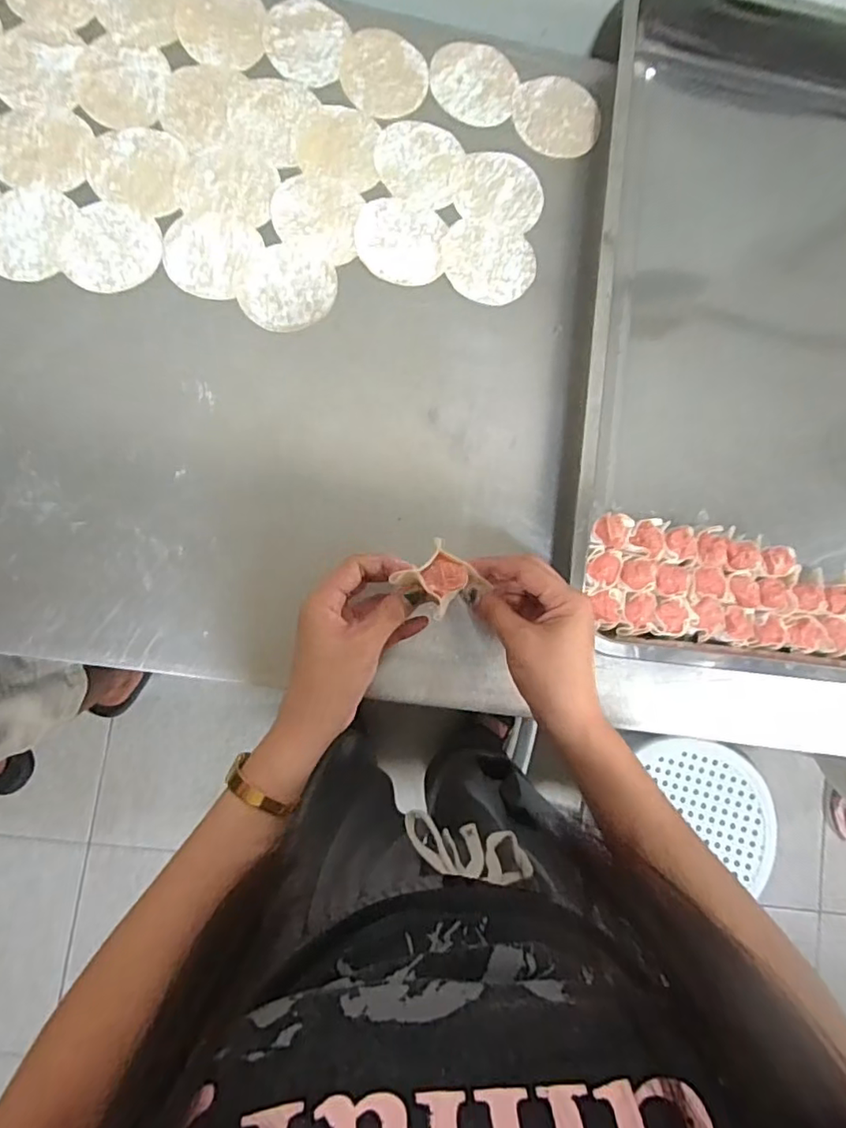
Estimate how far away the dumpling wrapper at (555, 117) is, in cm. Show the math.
Edges: (511, 117), (600, 117)
True span ≈ 8.0 cm
Apparent span = 600 − 511 = 89 px
Focal length ≈ 580 px
Depth = focal length × true span / apparent span = 580 × 8.0 / 89 = 52.1 cm
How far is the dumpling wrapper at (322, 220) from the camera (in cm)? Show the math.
Edges: (270, 205), (362, 205)
True span ≈ 7.9 cm
Apparent span = 362 − 270 = 92 px
Depth = focal length × true span / apparent span = 580 × 7.9 / 92 = 49.8 cm
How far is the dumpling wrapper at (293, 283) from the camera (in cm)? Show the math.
Edges: (236, 290), (337, 290)
True span ≈ 8.6 cm
Apparent span = 337 − 236 = 101 px
Depth = focal length × true span / apparent span = 580 × 8.6 / 101 = 49.4 cm
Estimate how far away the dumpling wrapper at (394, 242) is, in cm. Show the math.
Edges: (354, 230), (446, 230)
True span ≈ 8.0 cm
Apparent span = 446 − 354 = 92 px
Depth = focal length × true span / apparent span = 580 × 8.0 / 92 = 50.4 cm
